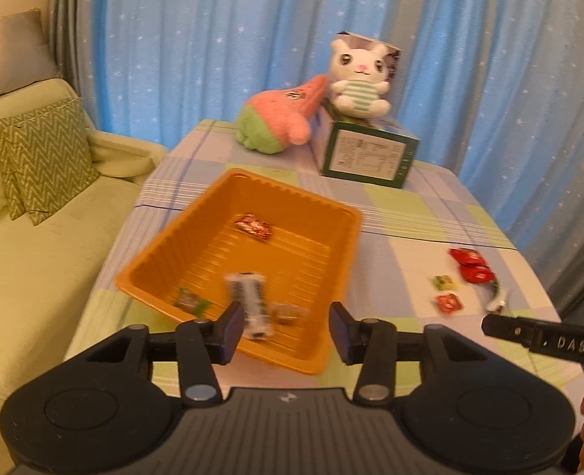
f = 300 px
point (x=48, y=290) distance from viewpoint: 60.4 centimetres.
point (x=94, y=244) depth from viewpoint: 77.4 centimetres.
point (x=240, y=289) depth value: 32.9 centimetres.
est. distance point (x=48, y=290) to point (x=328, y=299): 78.1 centimetres.
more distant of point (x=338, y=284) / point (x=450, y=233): Point (x=450, y=233).
